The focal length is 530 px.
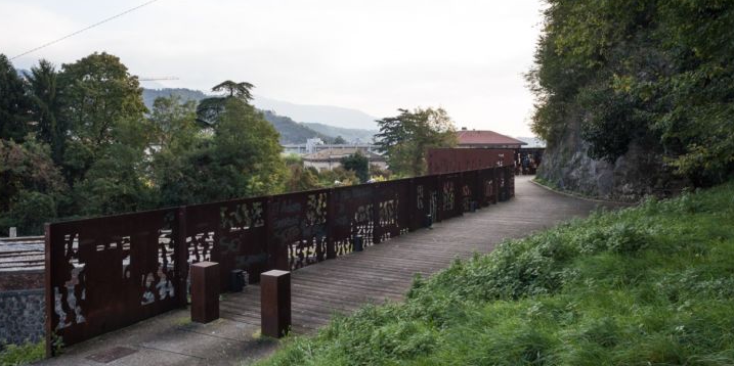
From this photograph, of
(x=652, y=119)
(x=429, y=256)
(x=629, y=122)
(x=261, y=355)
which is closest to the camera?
(x=261, y=355)

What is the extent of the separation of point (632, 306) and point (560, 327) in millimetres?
744

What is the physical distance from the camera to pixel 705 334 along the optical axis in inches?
124

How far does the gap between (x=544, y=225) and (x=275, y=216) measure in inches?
324

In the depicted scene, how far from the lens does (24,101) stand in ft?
139

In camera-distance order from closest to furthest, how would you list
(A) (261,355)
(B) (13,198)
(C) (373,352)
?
(C) (373,352)
(A) (261,355)
(B) (13,198)

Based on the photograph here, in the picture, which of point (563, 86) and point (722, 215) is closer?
point (722, 215)

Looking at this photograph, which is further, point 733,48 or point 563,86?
point 563,86

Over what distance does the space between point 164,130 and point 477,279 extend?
38543 millimetres

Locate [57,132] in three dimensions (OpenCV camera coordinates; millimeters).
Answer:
(-24694, -4041, 42078)

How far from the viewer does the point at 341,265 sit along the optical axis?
8.90 m

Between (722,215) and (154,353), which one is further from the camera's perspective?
(722,215)

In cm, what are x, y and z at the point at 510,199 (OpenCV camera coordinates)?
(553, 65, 2030)

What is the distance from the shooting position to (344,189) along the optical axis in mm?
9773

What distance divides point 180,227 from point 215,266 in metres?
0.74

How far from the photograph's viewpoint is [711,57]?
8961 mm

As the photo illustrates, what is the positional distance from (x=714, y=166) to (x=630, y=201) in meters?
5.94

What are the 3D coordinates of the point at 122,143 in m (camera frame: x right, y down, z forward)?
(-17.70, -2.85, 38.10)

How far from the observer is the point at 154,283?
19.9ft

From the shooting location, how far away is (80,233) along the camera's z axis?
517 centimetres

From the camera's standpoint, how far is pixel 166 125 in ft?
133

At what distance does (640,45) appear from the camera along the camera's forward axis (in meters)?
17.1

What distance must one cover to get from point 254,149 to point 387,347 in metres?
35.4
